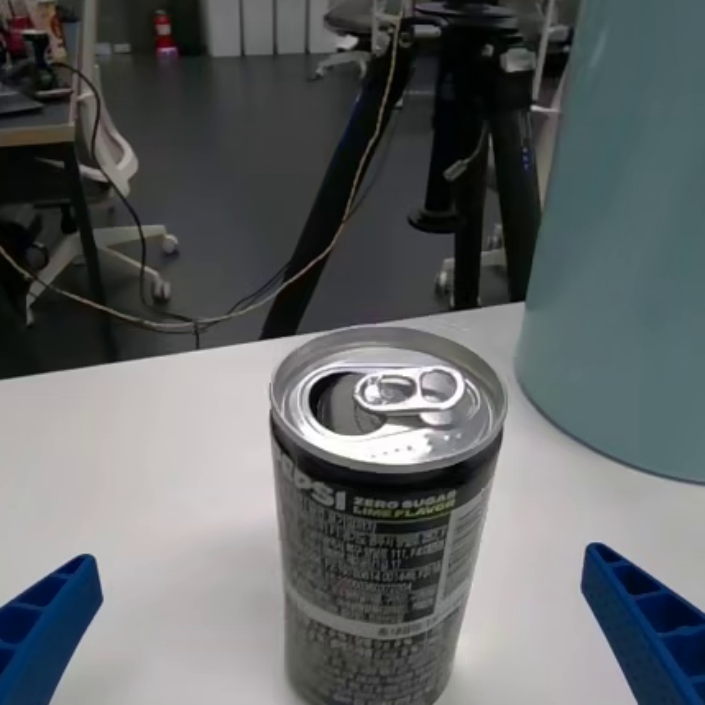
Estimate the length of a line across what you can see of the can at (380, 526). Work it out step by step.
Physical size ~ 4.7 cm
Edges: (280, 526), (482, 526)
Apparent size = 482 - 280 = 202 px
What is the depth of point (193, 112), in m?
4.230
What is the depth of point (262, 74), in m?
5.284
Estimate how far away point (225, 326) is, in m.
2.011
